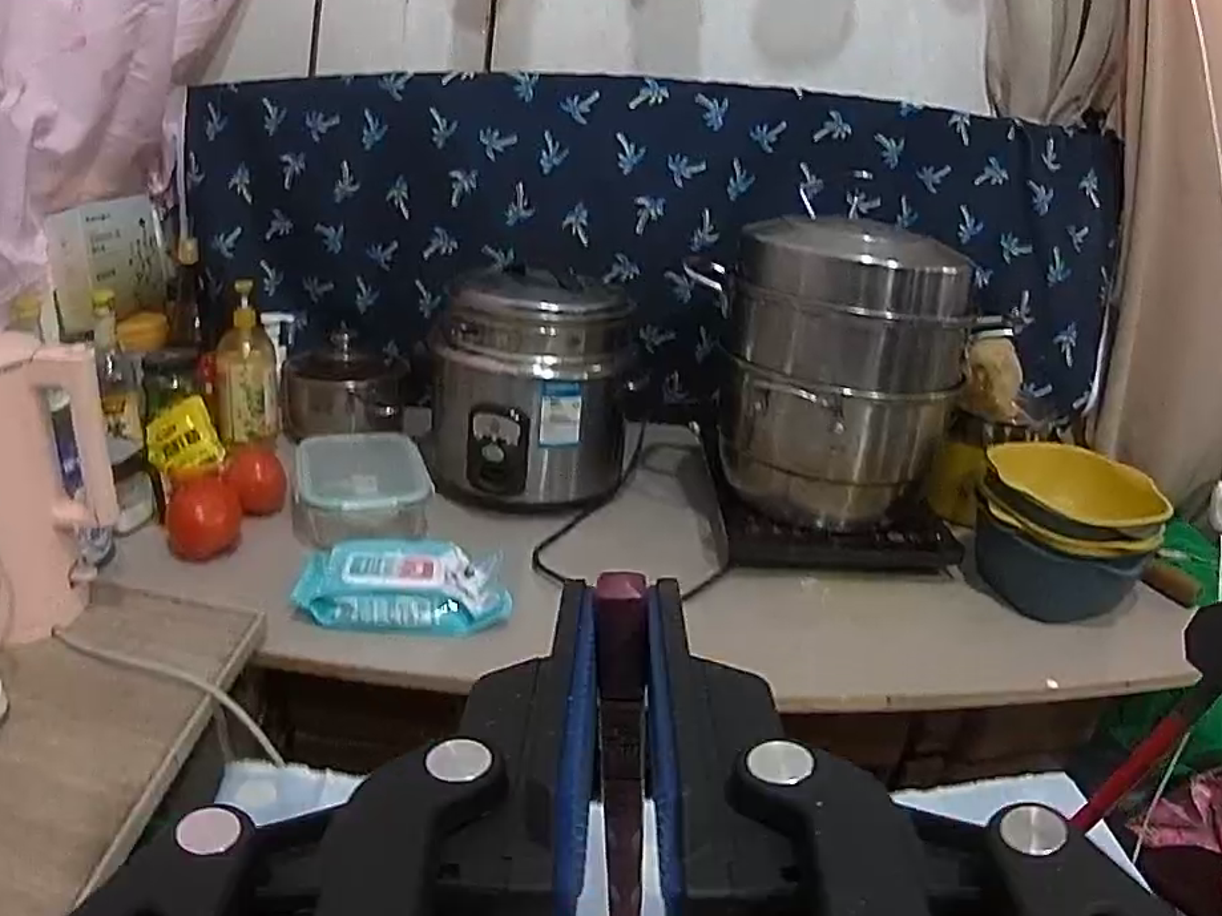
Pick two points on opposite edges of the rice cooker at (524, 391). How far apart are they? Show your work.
Actual size ~ 22.1 cm
Edge pixels: (431, 387), (620, 396)
Apparent size = sqrt((620 - 431)**2 + (396 - 387)**2) = 189 px
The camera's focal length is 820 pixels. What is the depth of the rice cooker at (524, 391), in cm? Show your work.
Distance = focal length * actual size / apparent size = 820 * 22.1 / 189 = 95.9 cm
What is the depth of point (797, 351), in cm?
83.5
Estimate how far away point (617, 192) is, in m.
1.118
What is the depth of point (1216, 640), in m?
0.159
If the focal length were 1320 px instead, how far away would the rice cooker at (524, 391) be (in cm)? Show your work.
Distance = focal length * actual size / apparent size = 1320 * 22.1 / 189 = 154.3 cm
